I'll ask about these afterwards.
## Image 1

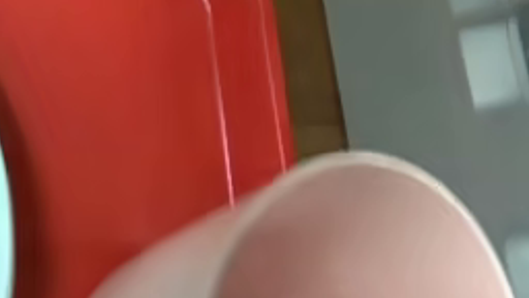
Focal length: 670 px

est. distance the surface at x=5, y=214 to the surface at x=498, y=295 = 10.5 cm
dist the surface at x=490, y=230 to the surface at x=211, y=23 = 10.5 cm
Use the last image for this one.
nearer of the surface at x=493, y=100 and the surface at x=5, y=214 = the surface at x=5, y=214
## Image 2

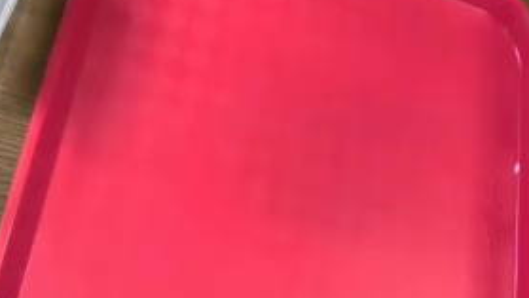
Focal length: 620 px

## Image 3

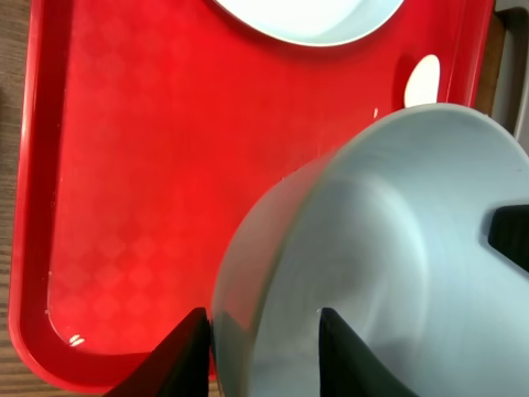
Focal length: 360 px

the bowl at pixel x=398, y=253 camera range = 13.9 cm
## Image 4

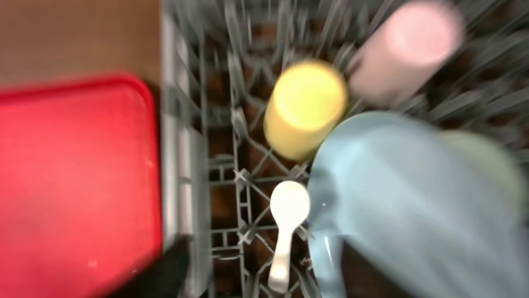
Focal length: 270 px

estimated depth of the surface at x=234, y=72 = 29.6 cm
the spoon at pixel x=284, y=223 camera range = 23.1 cm
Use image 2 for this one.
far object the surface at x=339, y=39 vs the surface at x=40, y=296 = the surface at x=339, y=39
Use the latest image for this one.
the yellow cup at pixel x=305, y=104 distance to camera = 20.9 cm
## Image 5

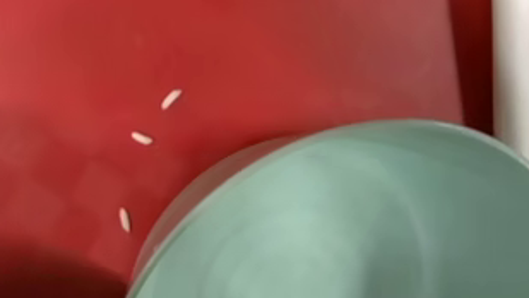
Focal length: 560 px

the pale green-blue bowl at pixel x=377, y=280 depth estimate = 17.2 cm
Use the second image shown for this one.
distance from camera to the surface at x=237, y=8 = 34.2 cm
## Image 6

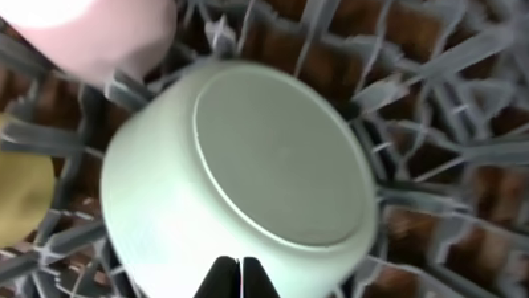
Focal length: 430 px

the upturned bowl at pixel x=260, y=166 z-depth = 15.8 cm
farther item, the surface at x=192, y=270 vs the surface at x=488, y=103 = the surface at x=488, y=103
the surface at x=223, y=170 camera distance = 14.7 cm
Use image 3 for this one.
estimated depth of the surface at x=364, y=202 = 12.8 cm
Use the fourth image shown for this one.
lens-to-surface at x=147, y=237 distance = 30.8 cm
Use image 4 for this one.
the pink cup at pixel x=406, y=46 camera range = 20.9 cm
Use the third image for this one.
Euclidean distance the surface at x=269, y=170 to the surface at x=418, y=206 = 11.7 cm
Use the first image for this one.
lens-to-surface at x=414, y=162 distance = 21.1 cm
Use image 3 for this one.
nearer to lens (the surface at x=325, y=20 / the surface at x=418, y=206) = the surface at x=418, y=206
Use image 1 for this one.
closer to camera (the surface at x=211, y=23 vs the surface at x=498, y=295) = the surface at x=498, y=295
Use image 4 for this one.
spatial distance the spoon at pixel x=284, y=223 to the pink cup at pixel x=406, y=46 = 17.5 cm
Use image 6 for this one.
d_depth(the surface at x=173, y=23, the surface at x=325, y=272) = 7.0 cm
